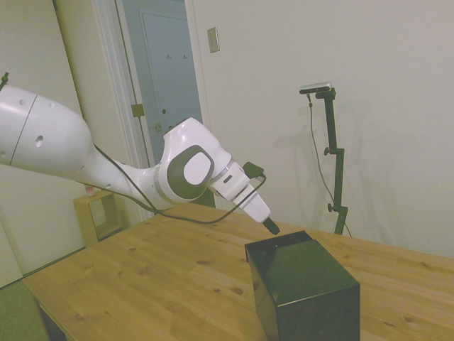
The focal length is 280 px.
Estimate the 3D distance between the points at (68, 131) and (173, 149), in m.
0.184
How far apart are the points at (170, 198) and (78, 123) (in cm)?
19.9
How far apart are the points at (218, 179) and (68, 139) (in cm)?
28.8
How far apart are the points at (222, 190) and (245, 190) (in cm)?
4.7
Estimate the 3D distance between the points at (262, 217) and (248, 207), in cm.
3.6
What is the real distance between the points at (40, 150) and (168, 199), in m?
0.222
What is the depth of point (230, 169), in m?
0.586
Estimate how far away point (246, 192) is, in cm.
55.4
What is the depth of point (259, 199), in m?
0.554
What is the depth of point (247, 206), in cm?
55.1
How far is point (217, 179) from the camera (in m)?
0.583
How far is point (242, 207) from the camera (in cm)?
55.0
